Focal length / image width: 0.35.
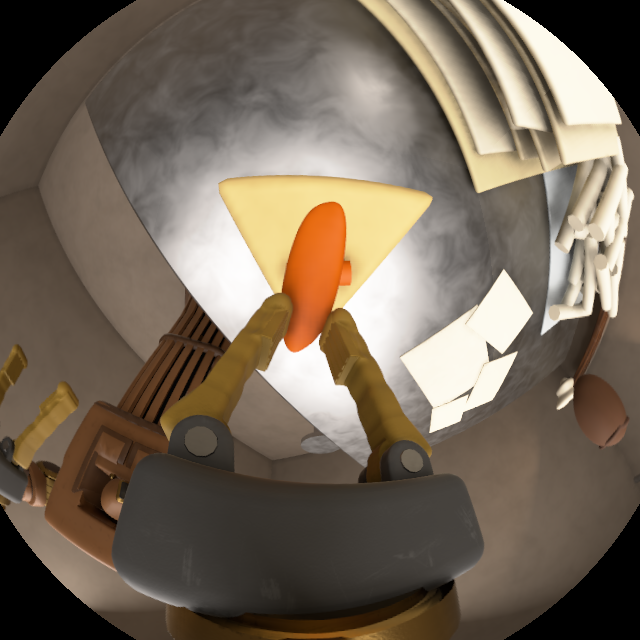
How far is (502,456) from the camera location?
1120mm

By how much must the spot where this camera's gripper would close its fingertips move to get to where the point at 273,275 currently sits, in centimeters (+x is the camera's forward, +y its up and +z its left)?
(10.6, 5.1, 4.4)

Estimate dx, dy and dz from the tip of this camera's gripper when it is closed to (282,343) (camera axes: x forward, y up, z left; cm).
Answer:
(22.3, -3.7, 5.3)

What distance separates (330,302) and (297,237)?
41 millimetres

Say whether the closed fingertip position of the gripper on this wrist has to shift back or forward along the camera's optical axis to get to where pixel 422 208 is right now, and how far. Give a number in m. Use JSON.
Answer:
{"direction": "forward", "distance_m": 0.072}

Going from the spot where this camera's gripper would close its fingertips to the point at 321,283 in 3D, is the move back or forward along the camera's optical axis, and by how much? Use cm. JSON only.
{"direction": "back", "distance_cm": 1.8}

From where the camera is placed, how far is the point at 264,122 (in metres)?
0.187

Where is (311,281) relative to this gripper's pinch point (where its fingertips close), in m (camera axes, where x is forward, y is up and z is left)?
(-0.019, 0.021, -0.004)

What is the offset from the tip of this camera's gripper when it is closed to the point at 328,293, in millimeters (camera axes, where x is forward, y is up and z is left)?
(-14, 16, -13)

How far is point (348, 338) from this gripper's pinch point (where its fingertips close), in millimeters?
33

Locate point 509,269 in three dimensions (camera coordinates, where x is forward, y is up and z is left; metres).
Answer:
(0.302, 0.094, -0.354)

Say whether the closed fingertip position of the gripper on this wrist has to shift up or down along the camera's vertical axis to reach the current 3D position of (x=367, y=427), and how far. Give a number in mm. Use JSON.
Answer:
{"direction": "down", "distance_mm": 45}

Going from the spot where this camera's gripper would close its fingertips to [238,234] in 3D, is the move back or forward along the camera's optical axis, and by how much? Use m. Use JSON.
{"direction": "forward", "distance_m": 0.128}

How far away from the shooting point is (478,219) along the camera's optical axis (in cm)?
25.8

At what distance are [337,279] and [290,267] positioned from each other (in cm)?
2.7

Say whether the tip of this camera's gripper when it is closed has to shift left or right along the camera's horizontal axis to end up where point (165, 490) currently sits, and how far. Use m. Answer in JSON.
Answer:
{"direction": "left", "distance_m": 0.020}

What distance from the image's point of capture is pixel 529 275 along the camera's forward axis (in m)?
0.308

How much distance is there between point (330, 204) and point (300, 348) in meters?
0.089

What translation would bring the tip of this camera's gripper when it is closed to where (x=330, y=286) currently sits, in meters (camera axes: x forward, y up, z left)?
(-0.016, 0.019, -0.014)

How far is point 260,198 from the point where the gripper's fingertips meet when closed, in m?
0.146
